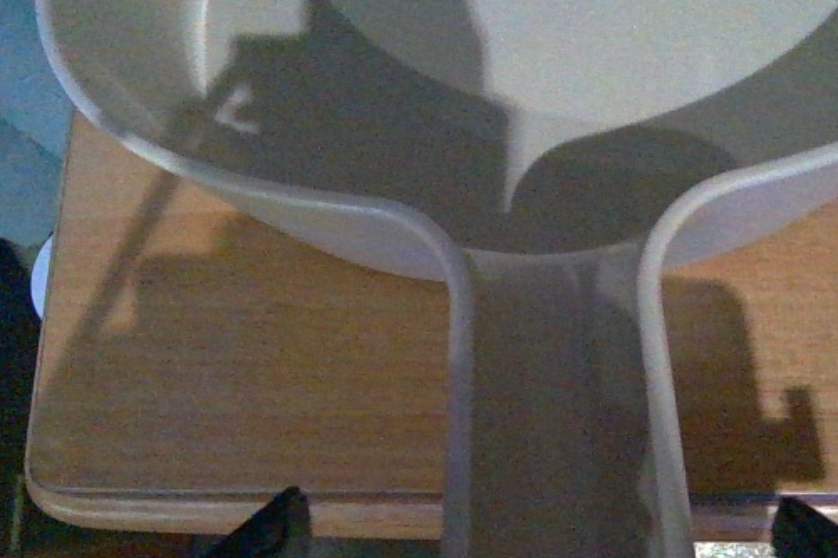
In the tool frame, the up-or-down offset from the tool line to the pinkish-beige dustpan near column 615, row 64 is 5 cm up.
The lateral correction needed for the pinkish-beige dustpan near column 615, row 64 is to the right.
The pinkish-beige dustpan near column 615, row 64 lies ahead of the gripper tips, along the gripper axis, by 11 cm.
